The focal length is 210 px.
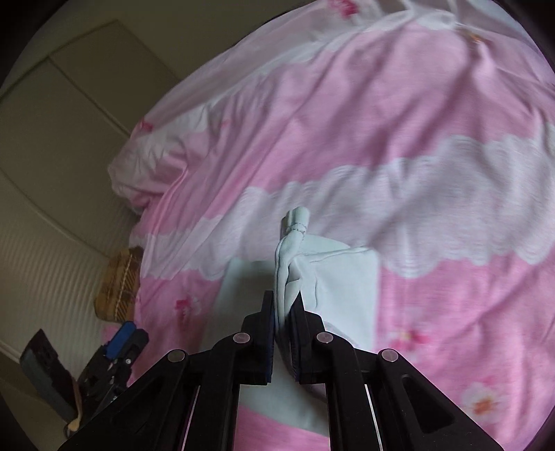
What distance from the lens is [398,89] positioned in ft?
0.671

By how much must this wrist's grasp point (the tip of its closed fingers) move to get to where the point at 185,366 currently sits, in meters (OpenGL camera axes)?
(-0.034, -0.008, 0.070)

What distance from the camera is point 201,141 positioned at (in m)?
0.467

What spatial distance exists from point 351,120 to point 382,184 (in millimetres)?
108

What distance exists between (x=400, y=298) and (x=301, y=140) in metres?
0.248

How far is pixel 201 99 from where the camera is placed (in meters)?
0.424

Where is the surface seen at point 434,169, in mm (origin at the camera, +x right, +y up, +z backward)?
(162, 73, -173)

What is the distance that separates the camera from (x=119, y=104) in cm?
107.7

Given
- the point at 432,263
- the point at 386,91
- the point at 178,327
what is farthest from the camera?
the point at 178,327

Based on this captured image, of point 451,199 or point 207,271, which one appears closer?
point 451,199

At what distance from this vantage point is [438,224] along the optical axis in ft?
0.549

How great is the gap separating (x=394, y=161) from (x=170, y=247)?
0.479 m

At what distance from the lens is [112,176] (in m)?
0.618

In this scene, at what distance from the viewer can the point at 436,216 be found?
170mm

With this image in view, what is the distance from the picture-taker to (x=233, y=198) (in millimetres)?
340

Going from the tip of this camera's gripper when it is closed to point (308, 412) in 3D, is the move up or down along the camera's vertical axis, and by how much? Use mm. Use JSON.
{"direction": "down", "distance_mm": 134}

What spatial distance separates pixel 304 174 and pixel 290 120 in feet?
0.322

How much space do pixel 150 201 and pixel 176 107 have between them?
14.12 inches

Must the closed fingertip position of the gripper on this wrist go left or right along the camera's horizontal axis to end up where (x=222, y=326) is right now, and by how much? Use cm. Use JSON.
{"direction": "left", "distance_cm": 7.7}

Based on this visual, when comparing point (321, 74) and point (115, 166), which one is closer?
point (321, 74)

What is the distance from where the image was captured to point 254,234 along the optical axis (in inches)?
12.25

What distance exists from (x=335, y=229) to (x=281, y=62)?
1.111 ft

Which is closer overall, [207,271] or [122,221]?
[207,271]

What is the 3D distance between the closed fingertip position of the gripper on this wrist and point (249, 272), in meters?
0.169

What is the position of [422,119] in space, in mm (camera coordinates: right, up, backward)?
(169, 142, -184)

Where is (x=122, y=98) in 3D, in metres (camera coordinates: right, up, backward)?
(-1.287, 1.146, -1.085)

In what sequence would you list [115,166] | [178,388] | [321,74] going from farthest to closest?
1. [115,166]
2. [321,74]
3. [178,388]
